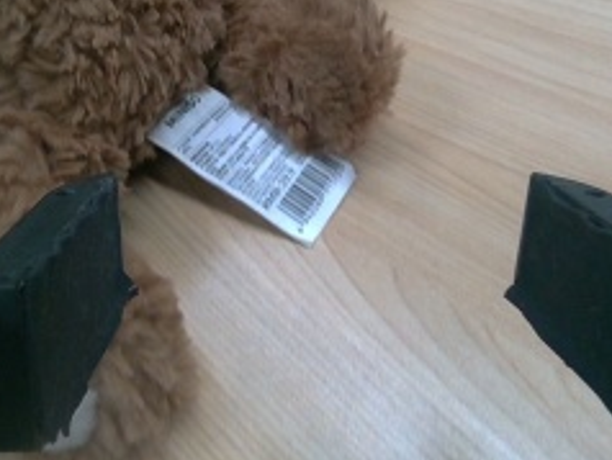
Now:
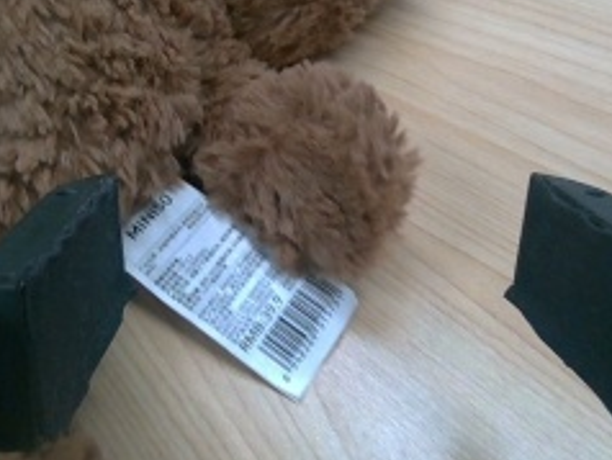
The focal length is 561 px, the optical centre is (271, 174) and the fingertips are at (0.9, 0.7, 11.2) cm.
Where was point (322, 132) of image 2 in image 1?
[328, 23]
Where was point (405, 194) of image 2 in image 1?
[393, 72]
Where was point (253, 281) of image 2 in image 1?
[270, 158]
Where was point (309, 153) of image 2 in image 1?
[317, 40]
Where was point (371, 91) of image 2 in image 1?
out of view
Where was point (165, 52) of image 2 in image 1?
out of view
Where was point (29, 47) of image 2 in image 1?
out of view
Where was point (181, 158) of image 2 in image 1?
[208, 66]
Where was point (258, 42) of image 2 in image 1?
out of view
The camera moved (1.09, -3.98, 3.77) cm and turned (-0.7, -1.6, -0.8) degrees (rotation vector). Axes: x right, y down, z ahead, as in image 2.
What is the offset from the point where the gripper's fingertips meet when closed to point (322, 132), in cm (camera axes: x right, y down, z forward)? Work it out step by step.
Same point in image 1: (328, 23)
Lens distortion: small
With the camera's turn undone = (328, 23) rotated by (0.7, 1.6, 0.8) degrees = (346, 16)
Parallax in y = 16 - 132 = -116 px
Pixels from centre = 16 - 174 = -158 px
Depth = (focal length · move down - pixels from centre · move ahead) / parallax = (561 · (-3.98) - (-158) · 3.77) / (-116) = (-2232.78 - (-595.66)) / (-116) = -1637.12 / (-116) = 14.1 cm
Right of the camera = (x - centre x) · depth / focal length = (322 - 271) · 14.1 / 561 = 1.3 cm
Down from the camera = (y - centre y) · depth / focal length = (132 - 174) · 14.1 / 561 = -1.1 cm
From the fingertips = (right, down, depth) - fingertips = (1.3, -1.1, 14.1) - (0.9, 0.7, 11.2) = (0.4, -1.8, 2.9) cm
Would the fingertips close on that exact spot? no
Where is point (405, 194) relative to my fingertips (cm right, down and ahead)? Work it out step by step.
Same point in image 1: (393, 72)
Lens distortion: small
With the camera's turn undone = (393, 72) rotated by (0.7, 1.6, 0.8) degrees = (411, 66)
Parallax in y = 66 - 194 = -128 px
Pixels from centre = 66 - 174 = -108 px
Depth = (focal length · move down - pixels from centre · move ahead) / parallax = (561 · (-3.98) - (-108) · 3.77) / (-128) = (-2232.78 - (-407.16)) / (-128) = -1825.62 / (-128) = 14.3 cm
Right of the camera = (x - centre x) · depth / focal length = (405 - 271) · 14.3 / 561 = 3.4 cm
Down from the camera = (y - centre y) · depth / focal length = (194 - 174) · 14.3 / 561 = 0.5 cm
From the fingertips = (right, down, depth) - fingertips = (3.4, 0.5, 14.3) - (0.9, 0.7, 11.2) = (2.5, -0.2, 3.1) cm
Would the fingertips close on that exact spot? no
